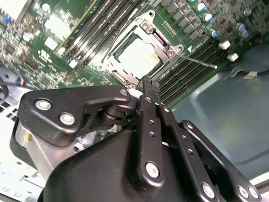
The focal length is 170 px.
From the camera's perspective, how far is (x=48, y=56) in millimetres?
225

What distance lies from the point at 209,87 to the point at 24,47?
25.5 cm

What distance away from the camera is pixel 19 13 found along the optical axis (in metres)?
0.19

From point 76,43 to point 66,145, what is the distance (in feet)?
0.56

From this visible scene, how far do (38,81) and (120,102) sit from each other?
0.19 metres

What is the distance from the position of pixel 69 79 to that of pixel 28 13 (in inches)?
3.63

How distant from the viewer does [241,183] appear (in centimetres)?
8.3

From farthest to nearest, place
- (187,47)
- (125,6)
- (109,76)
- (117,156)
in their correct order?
(109,76) → (187,47) → (125,6) → (117,156)

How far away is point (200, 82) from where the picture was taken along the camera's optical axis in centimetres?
23.8

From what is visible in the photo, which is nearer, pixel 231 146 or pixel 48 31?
pixel 231 146

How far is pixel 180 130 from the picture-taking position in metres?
0.10

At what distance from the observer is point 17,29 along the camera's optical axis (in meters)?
0.21

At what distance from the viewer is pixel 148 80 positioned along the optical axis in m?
0.16

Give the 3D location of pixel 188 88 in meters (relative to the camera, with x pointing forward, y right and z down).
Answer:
(0.243, 0.080, -0.017)

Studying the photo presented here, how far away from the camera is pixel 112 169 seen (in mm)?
63

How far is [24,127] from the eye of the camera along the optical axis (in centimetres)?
7.0

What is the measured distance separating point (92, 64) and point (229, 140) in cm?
18.6

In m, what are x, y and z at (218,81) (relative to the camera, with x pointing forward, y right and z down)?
(0.224, 0.114, -0.025)

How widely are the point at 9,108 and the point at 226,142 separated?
1.021 ft

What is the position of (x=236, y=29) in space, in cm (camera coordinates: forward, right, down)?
(20.2, 12.6, -8.6)

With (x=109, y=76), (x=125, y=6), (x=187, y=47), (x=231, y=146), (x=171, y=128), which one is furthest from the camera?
(x=109, y=76)

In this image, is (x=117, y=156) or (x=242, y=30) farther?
(x=242, y=30)
